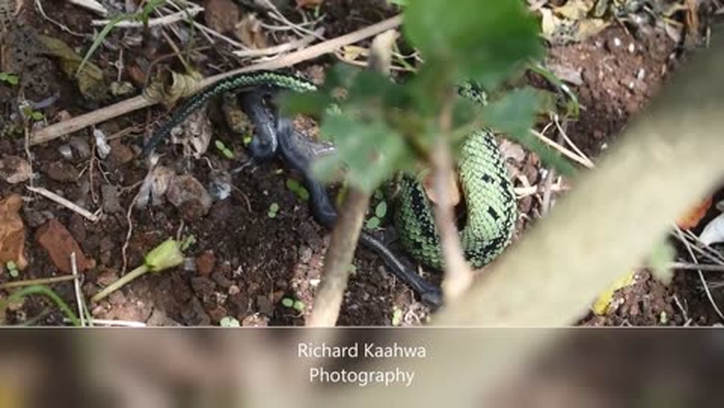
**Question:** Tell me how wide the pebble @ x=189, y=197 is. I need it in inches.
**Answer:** Approx. 0.8 inches

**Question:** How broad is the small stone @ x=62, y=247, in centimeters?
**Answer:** Approx. 1.7 centimeters

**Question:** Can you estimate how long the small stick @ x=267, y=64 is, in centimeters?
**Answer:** Approx. 22.5 centimeters

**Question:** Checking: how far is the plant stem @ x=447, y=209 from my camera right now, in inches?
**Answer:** Approx. 23.8 inches

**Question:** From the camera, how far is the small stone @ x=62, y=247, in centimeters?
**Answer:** Approx. 90.6 centimeters

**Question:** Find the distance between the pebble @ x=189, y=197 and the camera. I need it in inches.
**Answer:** Approx. 37.0 inches

